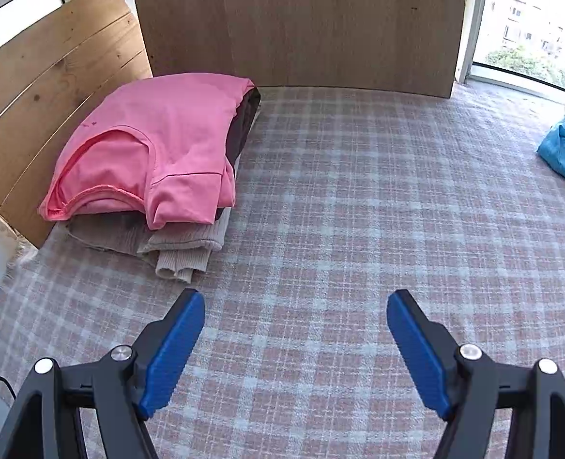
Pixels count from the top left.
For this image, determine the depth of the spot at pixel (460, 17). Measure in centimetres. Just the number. 33.9
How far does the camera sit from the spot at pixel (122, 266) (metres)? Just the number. 0.315
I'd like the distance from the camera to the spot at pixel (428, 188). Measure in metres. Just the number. 0.328
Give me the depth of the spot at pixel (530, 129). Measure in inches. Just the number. 14.7
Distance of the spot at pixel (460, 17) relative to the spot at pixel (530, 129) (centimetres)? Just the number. 23.6
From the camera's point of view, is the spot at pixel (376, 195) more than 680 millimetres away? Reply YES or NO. NO
